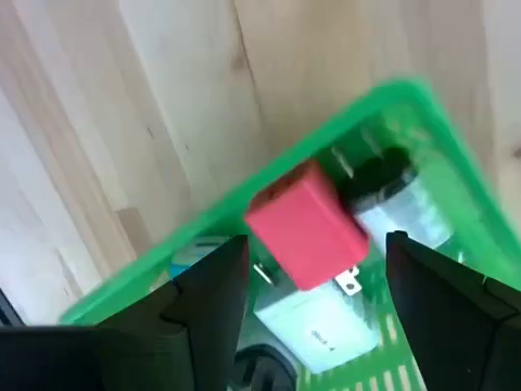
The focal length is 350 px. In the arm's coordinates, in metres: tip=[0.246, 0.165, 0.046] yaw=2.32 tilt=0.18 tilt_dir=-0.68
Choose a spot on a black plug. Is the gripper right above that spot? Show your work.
Black plug: at (380, 175)
Where the gripper would land: (330, 225)
Gap right in the image ≈ 0.017 m
Gap up in the image ≈ 0.014 m
Image right, in the arm's axes = (cos(yaw), sin(yaw)) = (cos(2.32), sin(2.32)) = (-0.681, 0.732)
Image up, in the arm's axes = (-sin(yaw), cos(yaw)) = (-0.732, -0.681)
Move = gap right × image right + gap up × image up = 0.017 × (-0.681, 0.732) + 0.014 × (-0.732, -0.681) = (-0.022, 0.003) m
Target = tip + move = (0.246, 0.165) + (-0.022, 0.003) = (0.224, 0.168) m
Length of the move = √((-0.022)² + 0.003²) = 0.022 m
Lined up (within 0.02 m)? 0.022 ≥ 0.02, so no
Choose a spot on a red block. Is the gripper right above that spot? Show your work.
Red block: at (306, 239)
Where the gripper would land: (330, 225)
Gap right in the image ≈ -0.008 m
Gap up in the image ≈ -0.006 m
Image right, in the arm's axes = (cos(yaw), sin(yaw)) = (cos(2.32), sin(2.32)) = (-0.681, 0.732)
Image up, in the arm's axes = (-sin(yaw), cos(yaw)) = (-0.732, -0.681)
Move = gap right × image right + gap up × image up = -0.008 × (-0.681, 0.732) + (-0.006) × (-0.732, -0.681) = (0.010, -0.002) m
Target = tip + move = (0.246, 0.165) + (0.010, -0.002) = (0.256, 0.163) m
Length of the move = √(0.010² + (-0.002)²) = 0.010 m
Lined up (within 0.02 m)? 0.010 < 0.02, so yes
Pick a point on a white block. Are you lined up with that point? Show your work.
White block: at (320, 328)
Where the gripper would land: (330, 225)
Gap right in the image ≈ -0.002 m
Gap up in the image ≈ -0.054 m
Image right, in the arm's axes = (cos(yaw), sin(yaw)) = (cos(2.32), sin(2.32)) = (-0.681, 0.732)
Image up, in the arm's axes = (-sin(yaw), cos(yaw)) = (-0.732, -0.681)
Move = gap right × image right + gap up × image up = -0.002 × (-0.681, 0.732) + (-0.054) × (-0.732, -0.681) = (0.041, 0.035) m
Target = tip + move = (0.246, 0.165) + (0.041, 0.035) = (0.287, 0.200) m
Length of the move = √(0.041² + 0.035²) = 0.054 m
Lined up (within 0.02 m)? 0.054 ≥ 0.02, so no
